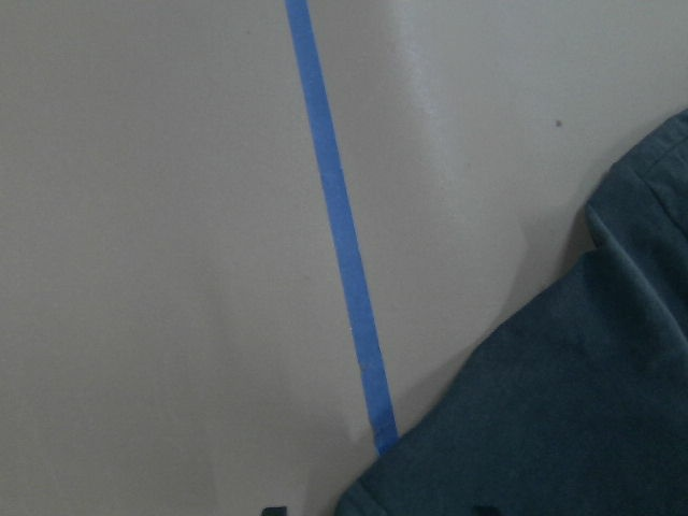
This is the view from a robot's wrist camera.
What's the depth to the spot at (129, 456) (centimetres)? I'd say 17.2 cm.
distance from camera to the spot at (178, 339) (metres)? Close to 0.185 m.
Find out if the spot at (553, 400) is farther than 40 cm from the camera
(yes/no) no
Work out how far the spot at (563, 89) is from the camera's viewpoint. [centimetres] Close to 25.5 cm.
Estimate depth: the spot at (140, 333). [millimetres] Its depth is about 182 mm.
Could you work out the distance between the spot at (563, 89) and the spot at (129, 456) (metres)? 0.256 m or so.
